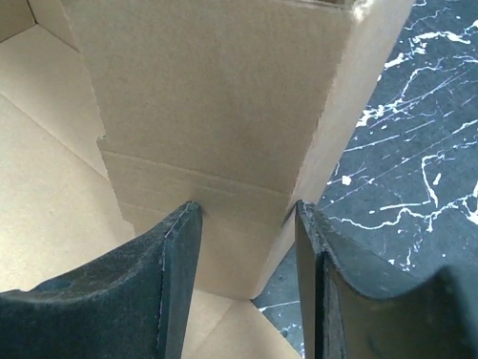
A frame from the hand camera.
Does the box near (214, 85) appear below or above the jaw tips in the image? Above.
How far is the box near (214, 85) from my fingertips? 0.06 meters.
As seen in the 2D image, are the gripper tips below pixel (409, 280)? No.
